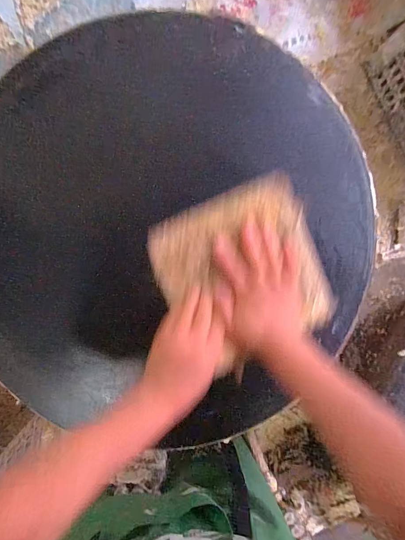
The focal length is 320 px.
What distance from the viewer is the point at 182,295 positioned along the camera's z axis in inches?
17.04

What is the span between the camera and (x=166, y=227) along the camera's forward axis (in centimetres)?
43.4

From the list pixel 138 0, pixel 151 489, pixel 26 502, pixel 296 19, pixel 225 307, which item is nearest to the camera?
pixel 26 502

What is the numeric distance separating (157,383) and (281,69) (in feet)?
1.433

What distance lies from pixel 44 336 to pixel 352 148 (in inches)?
20.81

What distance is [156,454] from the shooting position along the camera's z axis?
1.846ft

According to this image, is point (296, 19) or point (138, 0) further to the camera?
point (296, 19)

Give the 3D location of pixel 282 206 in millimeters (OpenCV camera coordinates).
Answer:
(100, -79, 447)

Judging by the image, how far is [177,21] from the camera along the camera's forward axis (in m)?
0.433

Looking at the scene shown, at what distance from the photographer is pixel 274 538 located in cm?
45.4

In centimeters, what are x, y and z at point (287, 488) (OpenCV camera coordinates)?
(15.9, 43.0, 61.1)

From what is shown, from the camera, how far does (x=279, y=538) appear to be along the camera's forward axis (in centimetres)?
45.9

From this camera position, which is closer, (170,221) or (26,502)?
(26,502)

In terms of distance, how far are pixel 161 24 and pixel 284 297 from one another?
0.390 m

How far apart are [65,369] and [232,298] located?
28.7cm

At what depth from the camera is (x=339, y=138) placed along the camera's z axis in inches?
18.17

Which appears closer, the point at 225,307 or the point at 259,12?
the point at 225,307

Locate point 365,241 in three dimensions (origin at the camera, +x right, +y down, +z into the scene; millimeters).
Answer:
(223, -35, 486)

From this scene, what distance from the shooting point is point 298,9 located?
113.0cm

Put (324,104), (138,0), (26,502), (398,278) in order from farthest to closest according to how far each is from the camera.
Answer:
(138,0) > (398,278) > (324,104) > (26,502)

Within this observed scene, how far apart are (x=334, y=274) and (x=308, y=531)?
0.500 m

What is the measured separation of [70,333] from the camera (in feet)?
1.601

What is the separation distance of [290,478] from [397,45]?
1.249m
